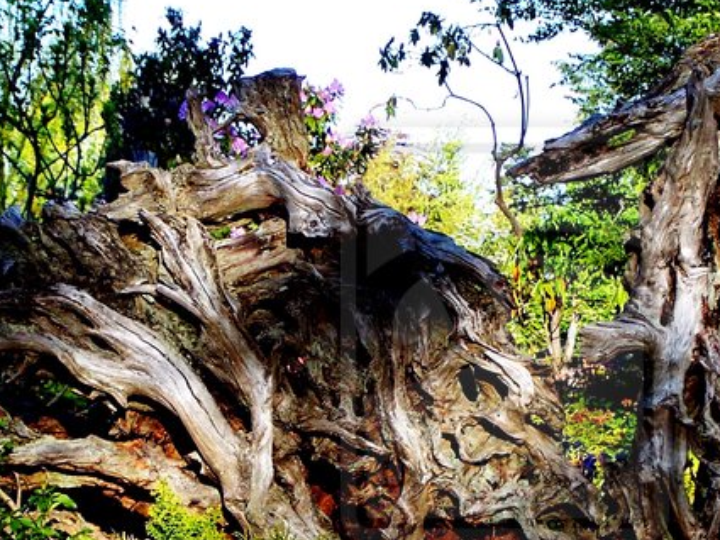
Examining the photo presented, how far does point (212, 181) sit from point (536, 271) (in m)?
3.52

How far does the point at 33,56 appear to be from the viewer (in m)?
6.31

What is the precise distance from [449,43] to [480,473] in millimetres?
3533

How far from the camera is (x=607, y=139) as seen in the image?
4.27 meters

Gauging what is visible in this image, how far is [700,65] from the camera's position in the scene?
4148 millimetres

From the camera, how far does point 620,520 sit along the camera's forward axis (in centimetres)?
391

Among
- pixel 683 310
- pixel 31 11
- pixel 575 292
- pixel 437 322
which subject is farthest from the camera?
pixel 575 292

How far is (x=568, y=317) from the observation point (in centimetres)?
784

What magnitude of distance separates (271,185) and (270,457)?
121 centimetres

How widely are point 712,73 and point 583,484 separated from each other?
1.55 meters

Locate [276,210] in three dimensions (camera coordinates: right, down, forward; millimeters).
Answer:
(-351, -252, 5096)

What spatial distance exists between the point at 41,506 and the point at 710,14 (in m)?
7.33

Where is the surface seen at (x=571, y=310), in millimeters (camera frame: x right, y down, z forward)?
(1460, 277, 7866)

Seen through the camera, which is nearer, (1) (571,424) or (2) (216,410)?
(2) (216,410)

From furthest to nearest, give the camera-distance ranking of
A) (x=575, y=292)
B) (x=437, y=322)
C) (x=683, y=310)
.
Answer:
(x=575, y=292) > (x=437, y=322) > (x=683, y=310)

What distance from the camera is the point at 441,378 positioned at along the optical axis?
4.60 metres

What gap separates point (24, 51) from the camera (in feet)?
20.5

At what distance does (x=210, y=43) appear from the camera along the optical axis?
24.7 feet

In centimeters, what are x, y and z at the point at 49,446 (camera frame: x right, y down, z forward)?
(-114, 66, 441)

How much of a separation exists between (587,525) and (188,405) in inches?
61.2

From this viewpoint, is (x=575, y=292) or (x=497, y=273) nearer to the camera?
(x=497, y=273)

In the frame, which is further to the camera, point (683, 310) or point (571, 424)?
point (571, 424)

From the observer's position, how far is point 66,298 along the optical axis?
14.9ft
